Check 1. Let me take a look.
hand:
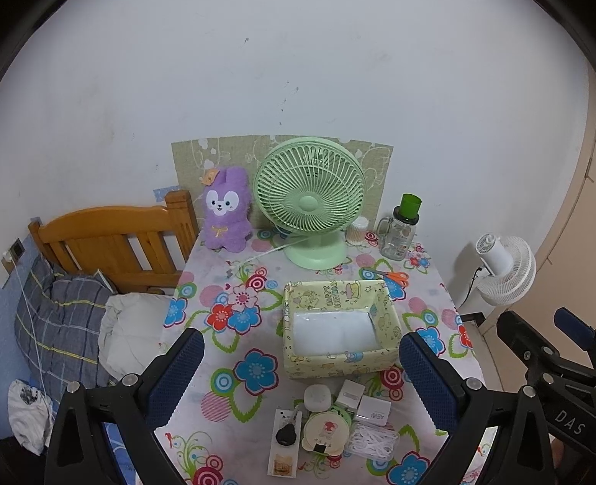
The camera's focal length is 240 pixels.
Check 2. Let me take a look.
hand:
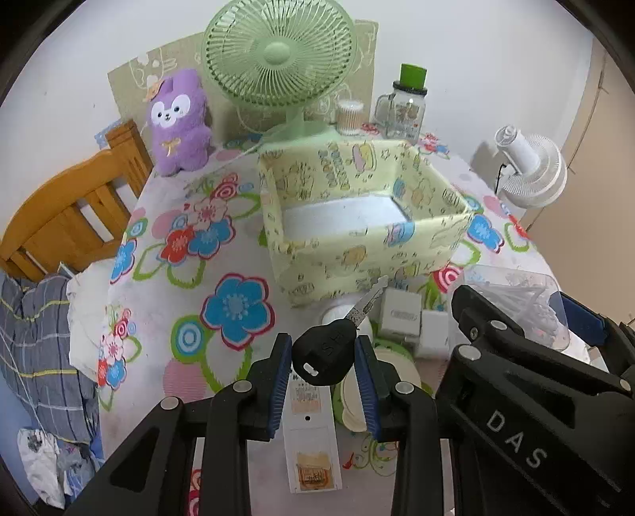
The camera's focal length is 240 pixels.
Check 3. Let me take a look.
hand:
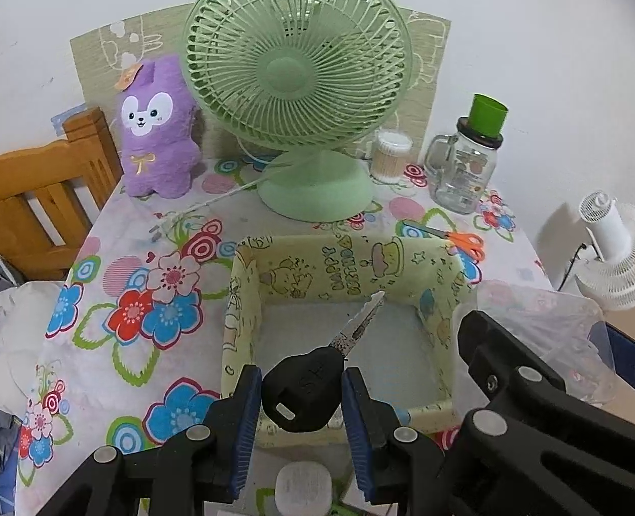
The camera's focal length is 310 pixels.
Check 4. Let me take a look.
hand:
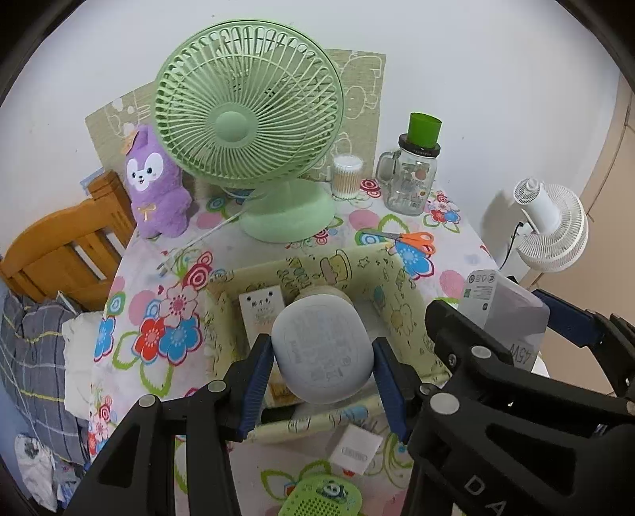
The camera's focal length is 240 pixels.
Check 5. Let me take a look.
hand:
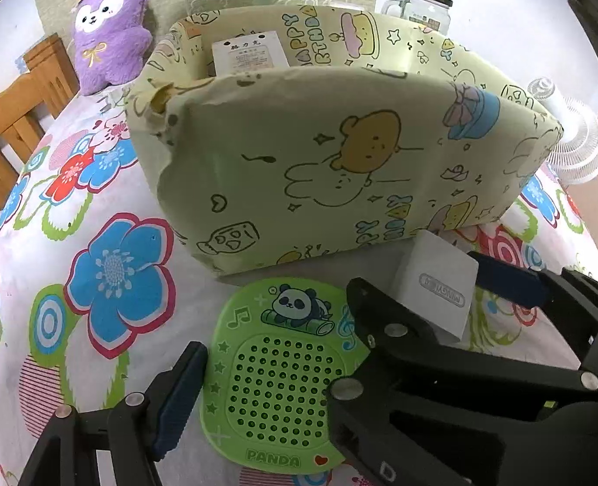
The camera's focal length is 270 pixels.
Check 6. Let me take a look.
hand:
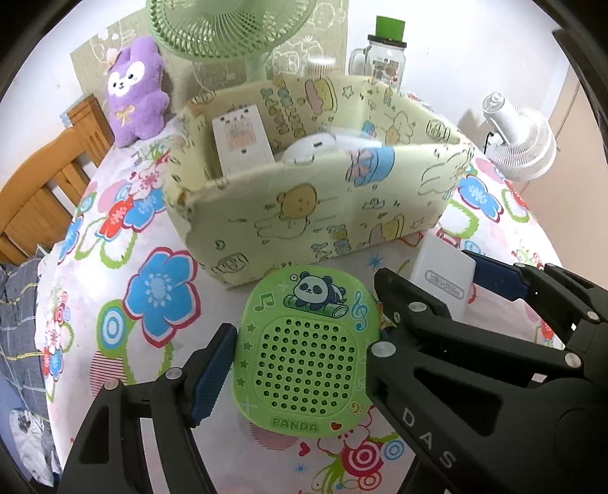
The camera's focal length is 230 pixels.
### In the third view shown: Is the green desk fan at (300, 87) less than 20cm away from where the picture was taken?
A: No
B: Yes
A

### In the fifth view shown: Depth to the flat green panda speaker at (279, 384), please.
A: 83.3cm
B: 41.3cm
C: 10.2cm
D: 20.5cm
C

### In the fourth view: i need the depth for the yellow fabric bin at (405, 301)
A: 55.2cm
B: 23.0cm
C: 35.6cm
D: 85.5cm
B

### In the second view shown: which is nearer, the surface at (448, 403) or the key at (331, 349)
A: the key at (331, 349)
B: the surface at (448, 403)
B

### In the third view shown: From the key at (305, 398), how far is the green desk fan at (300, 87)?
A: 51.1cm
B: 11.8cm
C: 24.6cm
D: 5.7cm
C

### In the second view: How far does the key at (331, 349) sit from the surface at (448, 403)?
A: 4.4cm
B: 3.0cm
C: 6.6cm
C

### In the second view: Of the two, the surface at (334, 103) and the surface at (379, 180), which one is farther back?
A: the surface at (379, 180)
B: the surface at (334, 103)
B

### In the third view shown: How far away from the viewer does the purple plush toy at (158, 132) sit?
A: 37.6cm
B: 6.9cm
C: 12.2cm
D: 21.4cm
A

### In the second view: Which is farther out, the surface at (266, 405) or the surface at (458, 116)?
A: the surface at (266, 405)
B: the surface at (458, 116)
B

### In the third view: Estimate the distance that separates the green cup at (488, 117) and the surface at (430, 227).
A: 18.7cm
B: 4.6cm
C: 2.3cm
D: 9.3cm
A

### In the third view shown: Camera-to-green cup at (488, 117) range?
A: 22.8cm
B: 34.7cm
B

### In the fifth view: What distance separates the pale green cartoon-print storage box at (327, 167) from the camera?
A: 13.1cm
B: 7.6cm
B

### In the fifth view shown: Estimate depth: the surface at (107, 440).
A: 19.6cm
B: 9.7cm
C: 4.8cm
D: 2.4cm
C

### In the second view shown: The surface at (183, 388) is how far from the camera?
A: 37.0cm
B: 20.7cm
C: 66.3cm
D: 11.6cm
B

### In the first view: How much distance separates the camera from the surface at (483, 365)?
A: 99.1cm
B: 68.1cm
A

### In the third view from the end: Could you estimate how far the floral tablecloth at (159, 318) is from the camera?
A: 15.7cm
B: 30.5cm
B

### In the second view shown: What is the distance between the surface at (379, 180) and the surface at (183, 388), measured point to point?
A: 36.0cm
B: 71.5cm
A

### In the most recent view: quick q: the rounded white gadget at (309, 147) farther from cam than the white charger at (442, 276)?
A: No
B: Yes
B

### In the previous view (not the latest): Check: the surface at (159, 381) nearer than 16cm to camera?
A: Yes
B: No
A

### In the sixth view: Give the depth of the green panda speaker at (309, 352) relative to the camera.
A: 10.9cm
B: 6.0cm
A

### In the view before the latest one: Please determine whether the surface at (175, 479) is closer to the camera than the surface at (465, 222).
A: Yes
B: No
A

